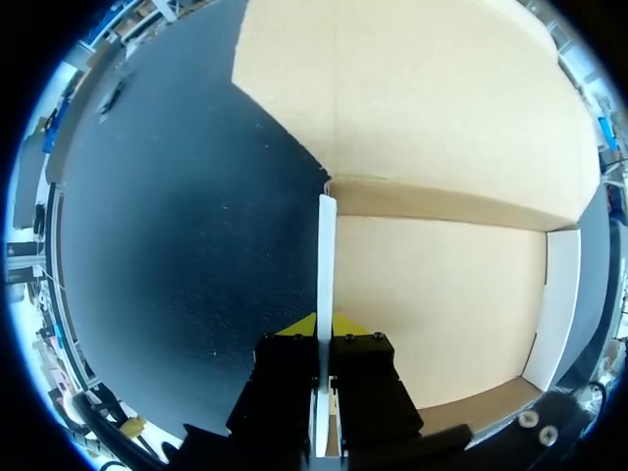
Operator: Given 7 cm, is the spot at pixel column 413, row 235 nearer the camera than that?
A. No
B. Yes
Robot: A
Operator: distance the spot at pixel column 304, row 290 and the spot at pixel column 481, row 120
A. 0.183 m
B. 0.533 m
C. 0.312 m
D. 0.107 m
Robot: A
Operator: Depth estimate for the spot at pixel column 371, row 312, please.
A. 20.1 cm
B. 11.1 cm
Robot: B
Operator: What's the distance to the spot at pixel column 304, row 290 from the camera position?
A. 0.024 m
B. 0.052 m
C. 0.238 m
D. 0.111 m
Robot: D
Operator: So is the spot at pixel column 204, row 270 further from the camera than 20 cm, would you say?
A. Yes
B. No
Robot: B
